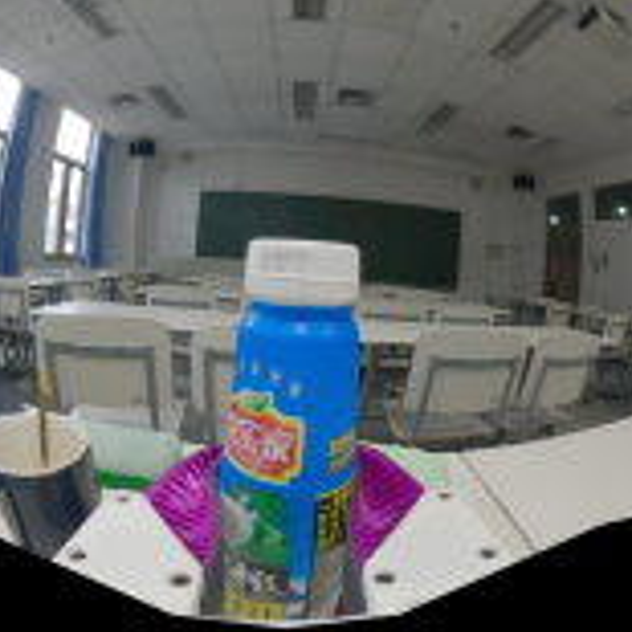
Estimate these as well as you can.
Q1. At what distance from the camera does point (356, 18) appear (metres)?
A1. I'd say 2.42m.

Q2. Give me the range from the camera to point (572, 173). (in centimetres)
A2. Maybe 508cm.

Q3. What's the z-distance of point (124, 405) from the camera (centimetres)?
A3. Looks like 106cm.

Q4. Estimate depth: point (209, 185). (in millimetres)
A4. The depth is 6186mm.

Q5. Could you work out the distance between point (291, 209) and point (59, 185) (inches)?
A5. Straight line: 161in.

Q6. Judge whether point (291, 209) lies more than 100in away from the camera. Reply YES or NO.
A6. YES.

